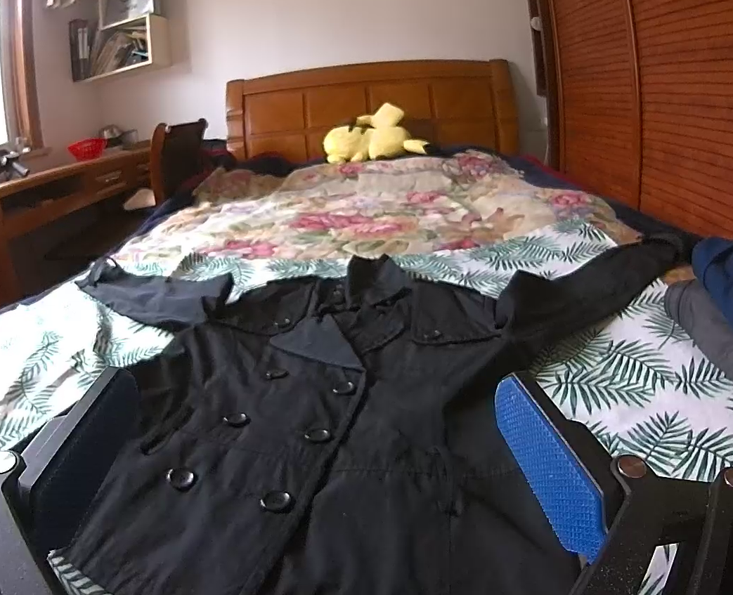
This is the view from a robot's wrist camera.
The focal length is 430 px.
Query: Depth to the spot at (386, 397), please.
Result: Roughly 47.1 cm from the viewpoint.
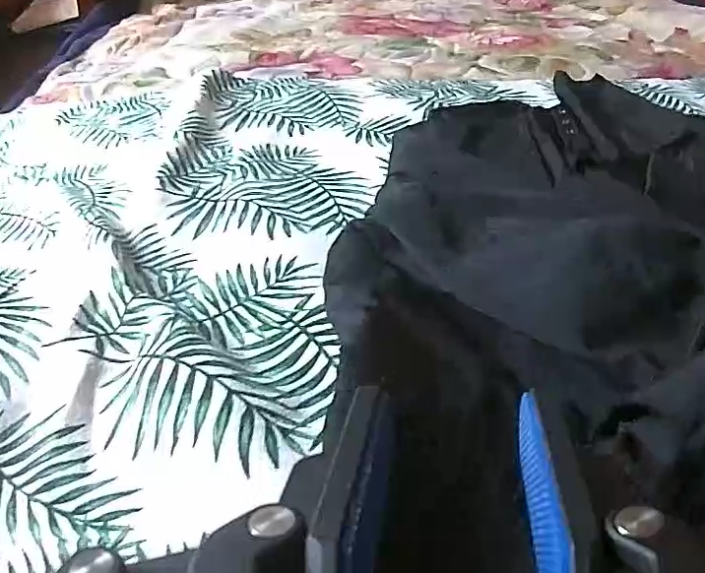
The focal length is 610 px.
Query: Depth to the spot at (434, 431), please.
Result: Roughly 22.0 cm from the viewpoint.
